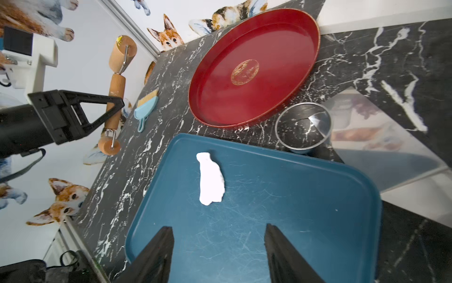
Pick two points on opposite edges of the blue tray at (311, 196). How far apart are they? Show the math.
True span ≈ 40.3 cm
Edges: (142, 202), (378, 240)
Apparent span = sqrt((378 - 142)^2 + (240 - 202)^2) = 239 px
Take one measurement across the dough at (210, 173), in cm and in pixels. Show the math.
True span ≈ 8.5 cm
Edges: (209, 153), (212, 201)
Apparent span = sqrt((212 - 209)^2 + (201 - 153)^2) = 48 px
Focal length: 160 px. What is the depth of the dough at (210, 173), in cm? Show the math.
Distance from the camera = focal length * true span / apparent span = 160 * 8.5 / 48 = 28.3 cm
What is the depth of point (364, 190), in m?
0.18
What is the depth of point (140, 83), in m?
0.74
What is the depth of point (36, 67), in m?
0.23
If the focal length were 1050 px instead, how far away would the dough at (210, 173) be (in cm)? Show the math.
Distance from the camera = focal length * true span / apparent span = 1050 * 8.5 / 48 = 185.9 cm
